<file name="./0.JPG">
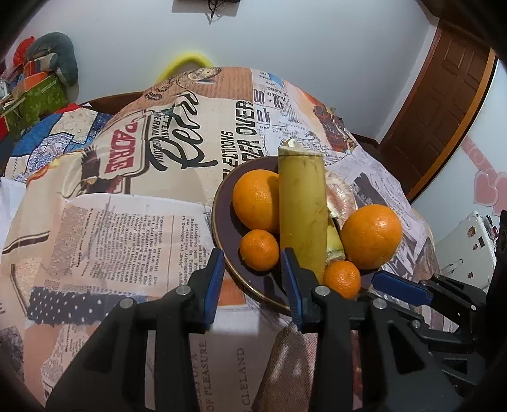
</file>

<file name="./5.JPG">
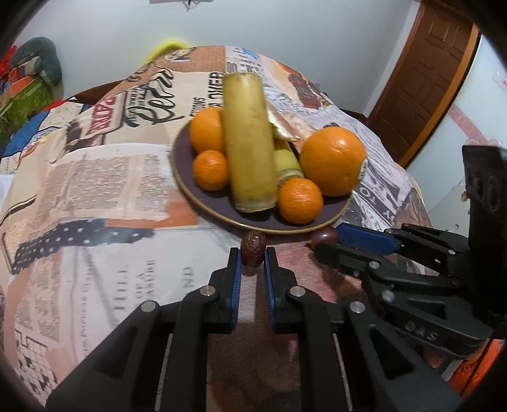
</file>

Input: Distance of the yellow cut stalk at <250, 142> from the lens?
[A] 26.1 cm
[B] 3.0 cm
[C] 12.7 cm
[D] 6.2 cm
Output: C
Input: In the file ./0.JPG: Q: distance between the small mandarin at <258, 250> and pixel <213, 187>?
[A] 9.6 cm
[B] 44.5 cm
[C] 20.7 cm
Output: A
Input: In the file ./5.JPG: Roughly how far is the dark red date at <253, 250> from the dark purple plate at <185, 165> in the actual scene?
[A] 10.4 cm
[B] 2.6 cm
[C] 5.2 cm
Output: A
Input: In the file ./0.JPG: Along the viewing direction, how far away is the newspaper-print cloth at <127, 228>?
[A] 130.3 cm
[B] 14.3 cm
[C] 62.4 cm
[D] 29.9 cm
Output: B
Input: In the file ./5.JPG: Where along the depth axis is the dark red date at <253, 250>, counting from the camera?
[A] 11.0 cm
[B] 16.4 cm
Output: A
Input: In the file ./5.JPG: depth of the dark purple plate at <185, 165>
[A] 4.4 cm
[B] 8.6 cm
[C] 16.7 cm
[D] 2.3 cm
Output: C
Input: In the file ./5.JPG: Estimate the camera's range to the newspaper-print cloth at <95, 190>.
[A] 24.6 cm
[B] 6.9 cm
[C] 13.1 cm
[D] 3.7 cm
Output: C
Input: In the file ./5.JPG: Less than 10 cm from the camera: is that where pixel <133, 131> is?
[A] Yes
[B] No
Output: B
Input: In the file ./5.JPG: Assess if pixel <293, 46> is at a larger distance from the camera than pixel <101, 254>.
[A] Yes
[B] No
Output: A
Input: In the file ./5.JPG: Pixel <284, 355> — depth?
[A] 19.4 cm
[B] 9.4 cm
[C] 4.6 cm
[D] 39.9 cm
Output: B
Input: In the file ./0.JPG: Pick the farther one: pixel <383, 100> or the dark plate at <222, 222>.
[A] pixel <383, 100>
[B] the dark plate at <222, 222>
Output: A
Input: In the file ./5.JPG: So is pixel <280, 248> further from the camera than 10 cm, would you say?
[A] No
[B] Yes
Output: B
